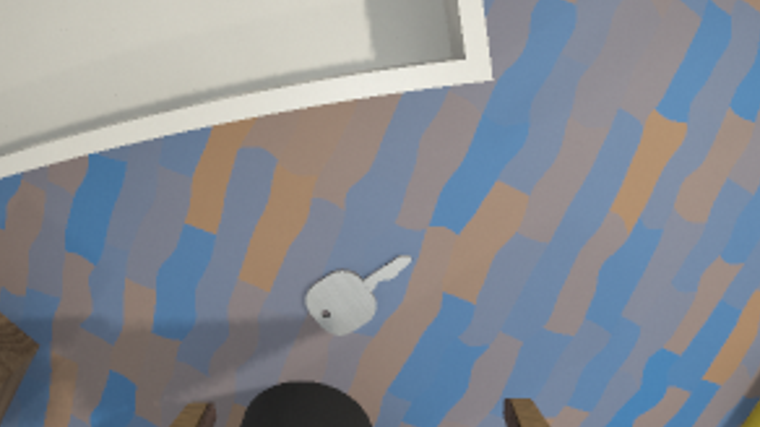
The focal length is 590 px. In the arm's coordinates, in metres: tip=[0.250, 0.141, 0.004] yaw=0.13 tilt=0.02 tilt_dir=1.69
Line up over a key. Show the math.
Key: at (350, 298)
Going straight down, the gripper lands at: (364, 297)
Offset right in the picture ≈ -0.006 m
Offset up in the picture ≈ 0.000 m
Picture right, in the arm's axes = (cos(yaw), sin(yaw)) = (cos(0.13), sin(0.13)) = (0.992, 0.130)
Picture up, in the arm's axes = (-sin(yaw), cos(yaw)) = (-0.130, 0.992)
Move = offset right * picture right + offset up * picture up = -0.006 * (0.992, 0.130) + 0.000 * (-0.130, 0.992) = (-0.006, -0.001) m
Goal = tip + move = (0.250, 0.141) + (-0.006, -0.001) = (0.244, 0.140) m
Distance to move = sqrt((-0.006)^2 + (-0.001)^2) = 0.006 m
Lined up before the move (within 0.02 m)? 0.006 < 0.02, so yes
